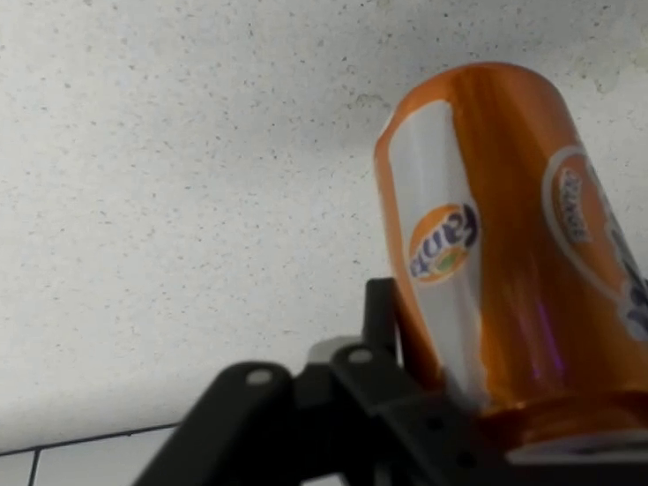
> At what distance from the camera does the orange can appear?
0.140 meters.
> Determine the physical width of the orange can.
0.054 meters.
